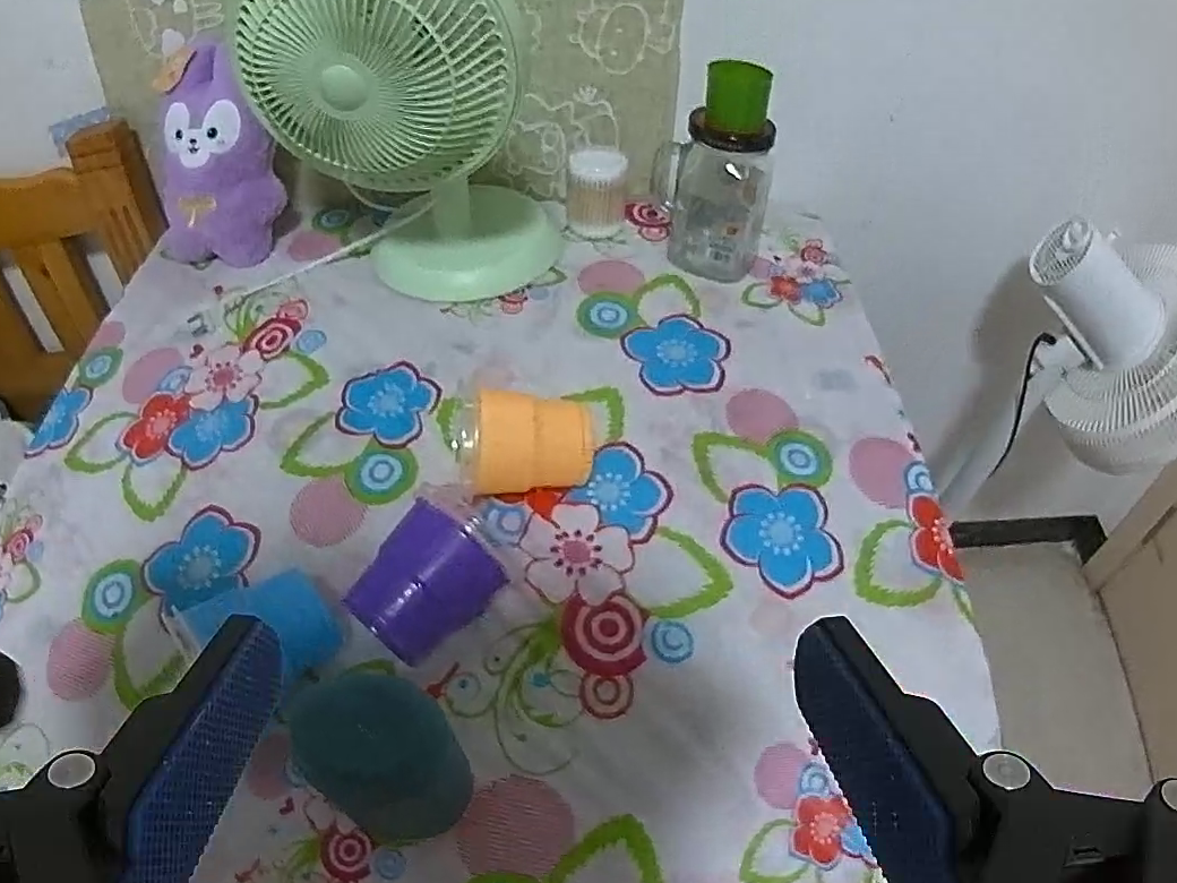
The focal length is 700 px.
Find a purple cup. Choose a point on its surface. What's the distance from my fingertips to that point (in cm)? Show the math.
Where the fingertips would meet: pixel (542, 626), depth ≈ 12.9 cm
Purple cup: pixel (431, 576), depth ≈ 34.3 cm
Ahead = object depth − fingertip depth = 34.3 − 12.9 = 21.4 cm
Right of the fingertips ≈ -5.4 cm
Down from the fingertips ≈ 3.5 cm
Distance = √(ahead² + right² + down²) = √(21.4² + (-5.4)² + 3.5²) = 22.3 cm
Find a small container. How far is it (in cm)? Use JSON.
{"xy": [721, 188], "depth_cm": 52.7}
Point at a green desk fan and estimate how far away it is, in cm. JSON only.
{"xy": [375, 34], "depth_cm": 36.5}
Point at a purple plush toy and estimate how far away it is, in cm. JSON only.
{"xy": [224, 198], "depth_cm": 58.1}
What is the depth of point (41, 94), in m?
0.567
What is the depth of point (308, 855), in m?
0.296
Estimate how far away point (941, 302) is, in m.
0.762
